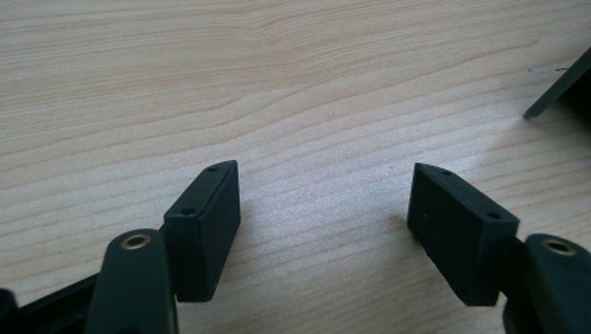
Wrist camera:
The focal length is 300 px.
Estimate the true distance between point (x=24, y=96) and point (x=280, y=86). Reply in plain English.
My estimate is 11.7 centimetres.
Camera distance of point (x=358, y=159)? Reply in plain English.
The depth is 12.2 centimetres.
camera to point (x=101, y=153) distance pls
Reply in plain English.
I'd estimate 12.2 centimetres.
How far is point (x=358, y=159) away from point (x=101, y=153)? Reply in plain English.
10.5 centimetres or so.
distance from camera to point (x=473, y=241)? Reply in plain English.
Depth: 6.4 centimetres.
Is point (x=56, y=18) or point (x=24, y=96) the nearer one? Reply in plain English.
The closer one is point (x=24, y=96).
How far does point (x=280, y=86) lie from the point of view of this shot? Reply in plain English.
It's about 14.1 centimetres away.
